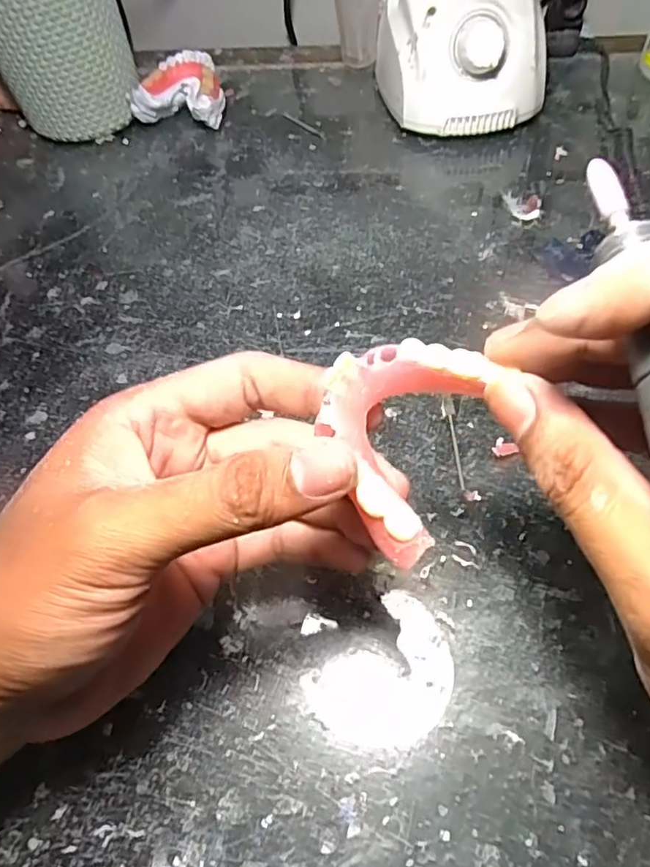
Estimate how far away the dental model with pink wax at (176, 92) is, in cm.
42.6
